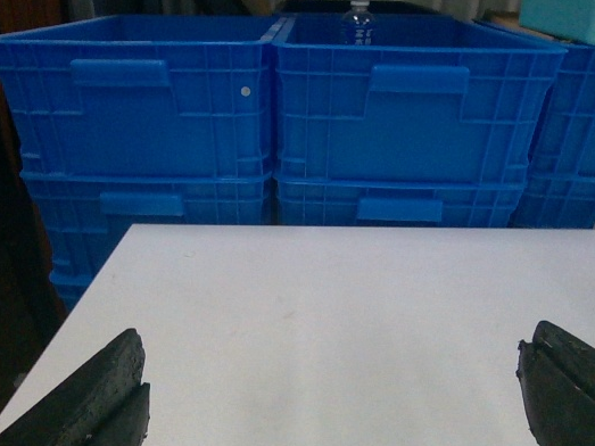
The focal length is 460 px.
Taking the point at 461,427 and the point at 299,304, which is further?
the point at 299,304

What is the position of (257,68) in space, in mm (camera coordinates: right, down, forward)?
(-42, -166, 503)

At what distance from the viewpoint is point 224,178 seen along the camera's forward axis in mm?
561

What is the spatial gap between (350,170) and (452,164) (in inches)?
4.74

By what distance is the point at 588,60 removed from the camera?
526mm

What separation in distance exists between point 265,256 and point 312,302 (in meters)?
0.092

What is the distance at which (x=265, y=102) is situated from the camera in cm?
53.6

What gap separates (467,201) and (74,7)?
86.2cm

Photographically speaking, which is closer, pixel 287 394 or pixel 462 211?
pixel 287 394

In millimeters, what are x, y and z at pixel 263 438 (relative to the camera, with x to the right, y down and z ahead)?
(-23, 149, 312)

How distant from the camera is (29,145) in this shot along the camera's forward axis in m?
0.549

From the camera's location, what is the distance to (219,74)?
1.652 ft

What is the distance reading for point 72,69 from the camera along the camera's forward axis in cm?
49.4

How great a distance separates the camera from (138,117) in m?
0.524

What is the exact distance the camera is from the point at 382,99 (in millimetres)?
518

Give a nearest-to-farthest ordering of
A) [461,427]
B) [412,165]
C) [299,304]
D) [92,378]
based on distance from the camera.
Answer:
[92,378] < [461,427] < [299,304] < [412,165]

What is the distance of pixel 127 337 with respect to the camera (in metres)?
0.093

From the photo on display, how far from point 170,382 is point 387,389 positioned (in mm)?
169

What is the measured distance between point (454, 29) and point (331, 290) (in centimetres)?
64.0

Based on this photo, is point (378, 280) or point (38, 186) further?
point (38, 186)

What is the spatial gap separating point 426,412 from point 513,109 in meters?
0.358

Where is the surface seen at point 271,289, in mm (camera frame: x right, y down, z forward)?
(-26, 67, 466)

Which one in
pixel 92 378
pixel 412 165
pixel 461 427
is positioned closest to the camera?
pixel 92 378
